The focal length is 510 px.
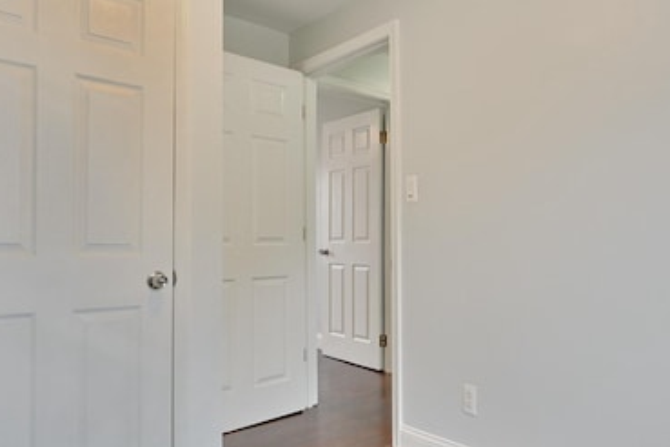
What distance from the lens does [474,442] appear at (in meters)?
2.23

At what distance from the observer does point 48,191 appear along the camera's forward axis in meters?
1.86

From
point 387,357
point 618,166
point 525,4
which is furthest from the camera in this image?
point 387,357

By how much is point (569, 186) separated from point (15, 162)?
196 cm

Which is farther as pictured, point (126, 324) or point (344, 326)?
point (344, 326)

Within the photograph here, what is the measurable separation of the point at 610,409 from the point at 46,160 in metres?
2.17

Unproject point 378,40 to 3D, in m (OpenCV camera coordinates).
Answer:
(0.25, -0.99, 2.83)

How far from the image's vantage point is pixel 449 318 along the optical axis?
2.39 meters

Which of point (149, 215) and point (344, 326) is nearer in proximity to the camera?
point (149, 215)

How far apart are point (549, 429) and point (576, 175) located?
1016mm

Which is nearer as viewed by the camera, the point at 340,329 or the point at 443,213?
the point at 443,213

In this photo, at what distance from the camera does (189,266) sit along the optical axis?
216 centimetres

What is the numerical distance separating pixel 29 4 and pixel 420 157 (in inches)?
65.2

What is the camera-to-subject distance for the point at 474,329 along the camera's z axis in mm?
2274

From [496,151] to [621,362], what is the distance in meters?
0.99

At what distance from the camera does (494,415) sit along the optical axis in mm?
2167

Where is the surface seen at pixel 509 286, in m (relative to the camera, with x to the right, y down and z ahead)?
(0.76, 0.27, 2.14)

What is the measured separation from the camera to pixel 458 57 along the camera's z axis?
2.39 metres

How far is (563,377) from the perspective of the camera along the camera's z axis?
6.30 ft

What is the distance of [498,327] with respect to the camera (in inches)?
85.6

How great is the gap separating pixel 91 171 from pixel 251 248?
3.93 feet

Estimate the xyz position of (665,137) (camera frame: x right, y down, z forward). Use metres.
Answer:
(1.13, -0.29, 1.65)

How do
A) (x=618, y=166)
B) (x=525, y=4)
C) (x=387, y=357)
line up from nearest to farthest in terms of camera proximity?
1. (x=618, y=166)
2. (x=525, y=4)
3. (x=387, y=357)
